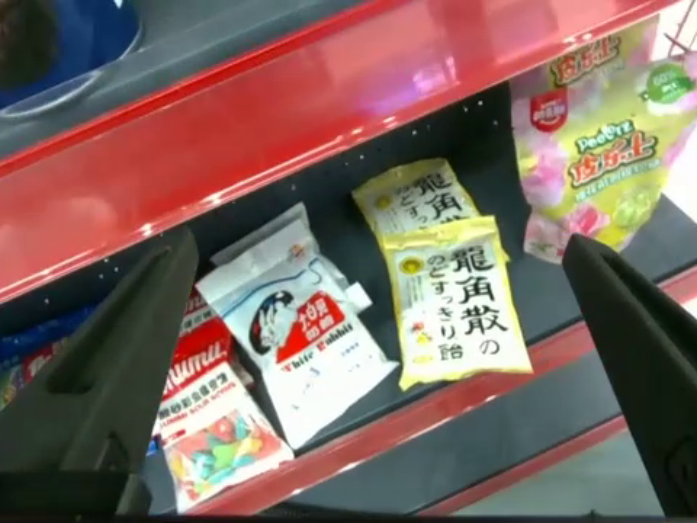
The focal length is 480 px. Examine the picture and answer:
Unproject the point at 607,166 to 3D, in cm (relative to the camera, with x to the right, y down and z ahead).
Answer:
(24.3, -8.9, 45.2)

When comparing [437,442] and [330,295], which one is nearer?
[330,295]

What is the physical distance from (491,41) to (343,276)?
0.413 metres

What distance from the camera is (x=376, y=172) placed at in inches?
24.72

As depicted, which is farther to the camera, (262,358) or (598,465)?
(598,465)

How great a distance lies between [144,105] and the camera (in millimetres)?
147

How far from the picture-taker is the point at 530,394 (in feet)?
2.760

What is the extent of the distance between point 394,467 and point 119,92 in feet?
2.615

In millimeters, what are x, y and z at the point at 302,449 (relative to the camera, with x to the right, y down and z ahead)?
(-46, 193, 485)

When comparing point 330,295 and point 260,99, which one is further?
point 330,295

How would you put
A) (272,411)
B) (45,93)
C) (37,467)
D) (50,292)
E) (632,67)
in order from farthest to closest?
1. (50,292)
2. (272,411)
3. (632,67)
4. (45,93)
5. (37,467)

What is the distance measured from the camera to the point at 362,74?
16.0 centimetres

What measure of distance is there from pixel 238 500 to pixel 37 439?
464 mm

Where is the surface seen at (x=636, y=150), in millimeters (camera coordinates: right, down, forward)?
(264, -101, 441)

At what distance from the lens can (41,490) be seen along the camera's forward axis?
0.208ft

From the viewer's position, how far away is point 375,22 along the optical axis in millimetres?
153

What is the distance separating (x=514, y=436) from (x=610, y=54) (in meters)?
0.596

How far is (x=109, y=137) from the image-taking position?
14.9 cm

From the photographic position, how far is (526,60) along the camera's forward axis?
17.1cm

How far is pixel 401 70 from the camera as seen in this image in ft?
0.531

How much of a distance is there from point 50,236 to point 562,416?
2.783 ft

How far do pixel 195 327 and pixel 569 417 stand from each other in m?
0.638

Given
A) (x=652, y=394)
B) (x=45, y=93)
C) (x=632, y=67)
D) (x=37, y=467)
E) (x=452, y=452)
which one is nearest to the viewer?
(x=37, y=467)
